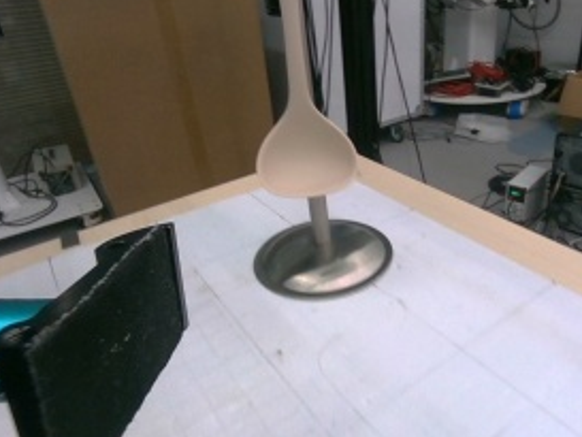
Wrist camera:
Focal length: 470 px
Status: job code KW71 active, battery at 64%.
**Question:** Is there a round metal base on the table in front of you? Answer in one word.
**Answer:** Yes

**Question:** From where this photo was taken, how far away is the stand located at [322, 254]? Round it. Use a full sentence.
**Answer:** The image puts the stand located at [322, 254] at a depth of 0.5 m.

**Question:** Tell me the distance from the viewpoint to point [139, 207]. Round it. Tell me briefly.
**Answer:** Point [139, 207] lies at roughly 2.0 m from the camera.

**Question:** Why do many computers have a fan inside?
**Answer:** The fan moves air past hot parts to keep them from overheating.

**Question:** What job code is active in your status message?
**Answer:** KW71

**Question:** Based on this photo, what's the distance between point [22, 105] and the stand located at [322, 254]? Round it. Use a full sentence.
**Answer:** The straight-line distance between point [22, 105] and the stand located at [322, 254] is 2.3 m.

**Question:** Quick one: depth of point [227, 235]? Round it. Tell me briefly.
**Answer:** In camera coordinates, point [227, 235] has a depth of 0.6 m.

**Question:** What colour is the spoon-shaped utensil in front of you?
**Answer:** It is a pale beige-pink.

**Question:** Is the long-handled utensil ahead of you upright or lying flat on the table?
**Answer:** Upright, handle pointing up

